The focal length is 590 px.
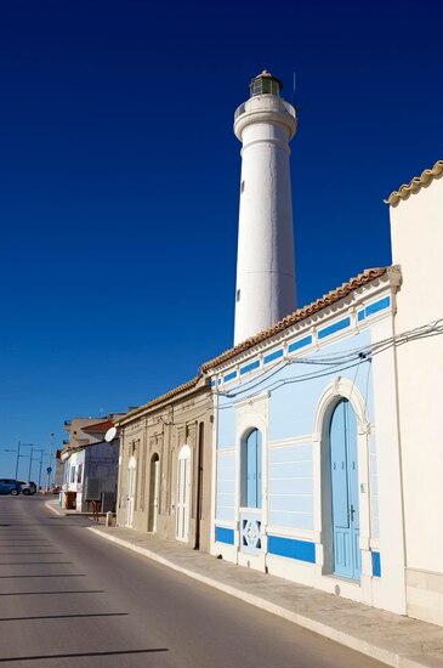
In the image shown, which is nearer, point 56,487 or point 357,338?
point 357,338

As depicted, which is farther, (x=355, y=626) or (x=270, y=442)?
(x=270, y=442)

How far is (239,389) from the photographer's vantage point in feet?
47.0

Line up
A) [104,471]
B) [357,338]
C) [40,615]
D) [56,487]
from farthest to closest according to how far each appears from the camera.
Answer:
[56,487], [104,471], [357,338], [40,615]

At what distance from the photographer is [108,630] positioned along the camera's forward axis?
7200 millimetres

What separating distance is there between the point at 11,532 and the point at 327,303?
15480 millimetres

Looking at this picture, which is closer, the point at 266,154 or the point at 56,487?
the point at 266,154

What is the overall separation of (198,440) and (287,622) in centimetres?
876

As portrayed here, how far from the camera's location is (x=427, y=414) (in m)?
7.92

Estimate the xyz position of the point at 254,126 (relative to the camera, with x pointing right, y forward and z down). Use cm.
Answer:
(119, 2150, -752)

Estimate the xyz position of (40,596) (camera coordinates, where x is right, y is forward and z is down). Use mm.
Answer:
(-2889, 9302, 4200)

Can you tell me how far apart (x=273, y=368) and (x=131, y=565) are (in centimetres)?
566

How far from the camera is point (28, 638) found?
6.81 metres

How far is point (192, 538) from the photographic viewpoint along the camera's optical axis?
52.9 ft

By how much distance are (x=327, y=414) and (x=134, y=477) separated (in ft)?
50.0

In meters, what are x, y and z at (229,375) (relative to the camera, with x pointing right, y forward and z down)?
(0.22, 15.13, 1.08)

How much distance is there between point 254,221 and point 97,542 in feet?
38.5

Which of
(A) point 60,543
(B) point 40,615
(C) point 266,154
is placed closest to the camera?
(B) point 40,615

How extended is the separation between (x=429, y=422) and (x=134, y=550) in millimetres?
11232

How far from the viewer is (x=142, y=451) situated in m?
22.9

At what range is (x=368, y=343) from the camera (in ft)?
30.6

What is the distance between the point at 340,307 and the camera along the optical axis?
10081 millimetres

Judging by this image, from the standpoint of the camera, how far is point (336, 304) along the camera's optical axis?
10153 millimetres
